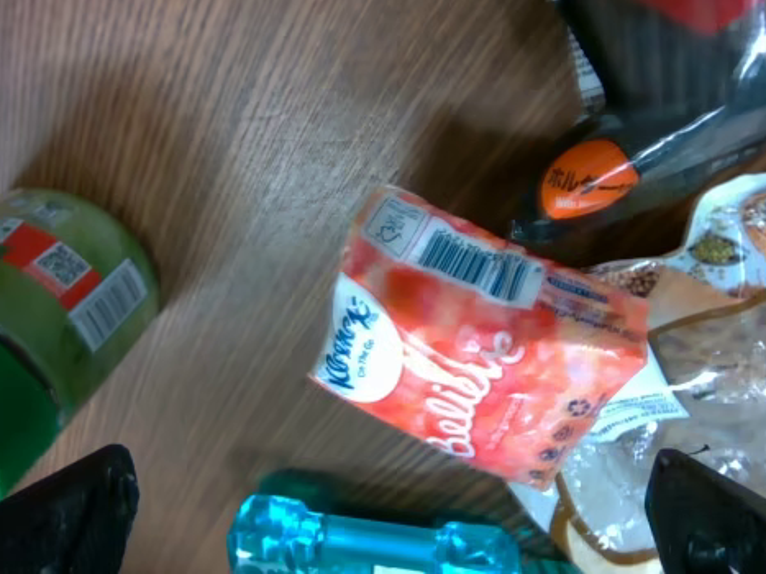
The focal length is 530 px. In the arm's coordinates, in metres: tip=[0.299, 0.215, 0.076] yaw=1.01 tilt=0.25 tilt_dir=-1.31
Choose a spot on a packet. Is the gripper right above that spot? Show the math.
Packet: at (483, 351)
Spot straight below the gripper: (416, 353)
Offset right in the image ≈ 0.015 m
Offset up in the image ≈ 0.002 m
Image right, in the arm's axes = (cos(yaw), sin(yaw)) = (cos(1.01), sin(1.01)) = (0.532, 0.847)
Image up, in the arm's axes = (-sin(yaw), cos(yaw)) = (-0.847, 0.532)
Move = offset right * image right + offset up * image up = 0.015 * (0.532, 0.847) + 0.002 * (-0.847, 0.532) = (0.006, 0.014) m
New position = tip + move = (0.299, 0.215) + (0.006, 0.014) = (0.305, 0.229) m
Length of the move = sqrt(0.006^2 + 0.014^2) = 0.015 m
Lined up (within 0.02 m)? 0.015 < 0.02, so yes
